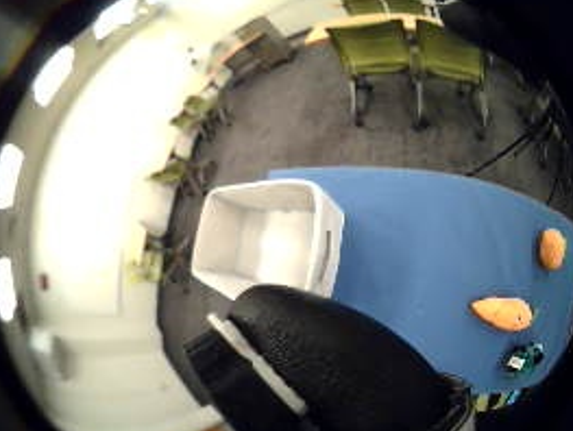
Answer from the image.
The spot at [367, 288] is how far from the camera?
(A) 0.201 m (B) 0.332 m
(B) 0.332 m
From the camera, how far is the spot at [317, 162]?
(A) 0.767 m (B) 1.339 m
(B) 1.339 m
How far is the spot at [380, 138] from me, looking through this camera?
(A) 3.027 m (B) 1.108 m (C) 1.831 m (D) 5.003 m
(B) 1.108 m
